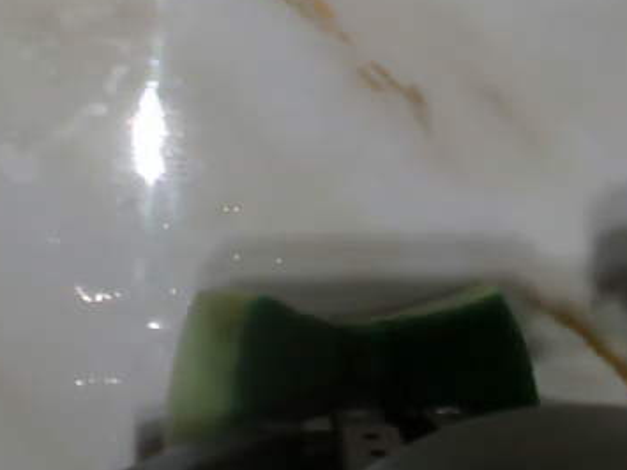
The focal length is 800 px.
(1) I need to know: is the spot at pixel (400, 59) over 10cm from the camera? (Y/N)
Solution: Y.
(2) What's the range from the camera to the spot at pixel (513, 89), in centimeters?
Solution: 24.2cm.
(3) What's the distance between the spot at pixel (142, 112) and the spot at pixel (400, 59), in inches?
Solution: 3.0in.
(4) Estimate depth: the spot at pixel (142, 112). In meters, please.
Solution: 0.225m.
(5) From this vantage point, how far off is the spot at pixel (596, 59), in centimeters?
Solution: 24.6cm.
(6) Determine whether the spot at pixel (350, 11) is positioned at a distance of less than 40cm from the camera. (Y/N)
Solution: Y.
